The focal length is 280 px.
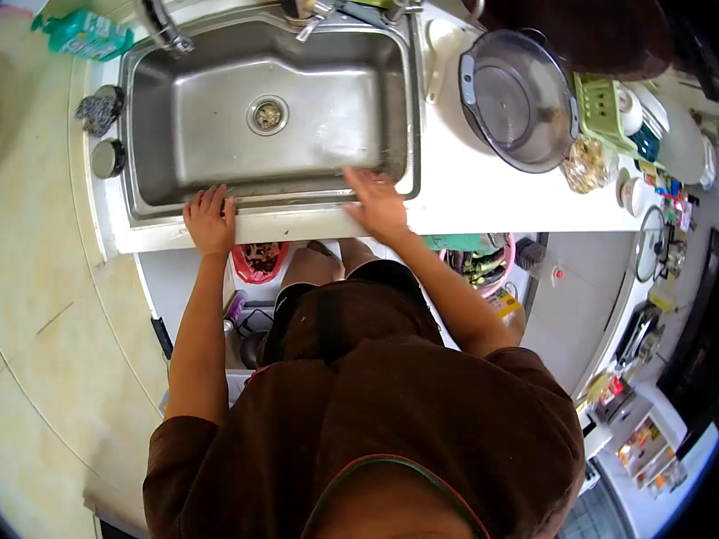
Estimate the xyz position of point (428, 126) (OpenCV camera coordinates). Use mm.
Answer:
(134, -262, 452)

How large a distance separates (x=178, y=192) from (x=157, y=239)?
18.1 centimetres

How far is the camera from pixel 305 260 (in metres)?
0.821

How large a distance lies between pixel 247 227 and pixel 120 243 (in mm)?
326

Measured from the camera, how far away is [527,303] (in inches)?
65.83

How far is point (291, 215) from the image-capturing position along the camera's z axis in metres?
0.494

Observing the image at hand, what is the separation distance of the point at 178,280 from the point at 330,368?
0.526 meters

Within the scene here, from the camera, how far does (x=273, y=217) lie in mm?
490

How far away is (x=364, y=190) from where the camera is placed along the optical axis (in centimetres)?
47.9

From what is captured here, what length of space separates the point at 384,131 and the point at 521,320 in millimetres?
1416

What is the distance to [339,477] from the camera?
152 millimetres

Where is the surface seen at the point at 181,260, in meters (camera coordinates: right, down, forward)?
(-0.423, -0.016, 0.563)

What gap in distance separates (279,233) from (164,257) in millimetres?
327

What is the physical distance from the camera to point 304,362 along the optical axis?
0.929 feet

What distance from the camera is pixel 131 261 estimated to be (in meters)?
0.513

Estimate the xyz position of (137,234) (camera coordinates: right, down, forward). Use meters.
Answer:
(-0.482, -0.070, 0.457)

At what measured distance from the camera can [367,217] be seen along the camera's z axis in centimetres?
48.0

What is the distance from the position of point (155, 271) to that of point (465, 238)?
0.911 m
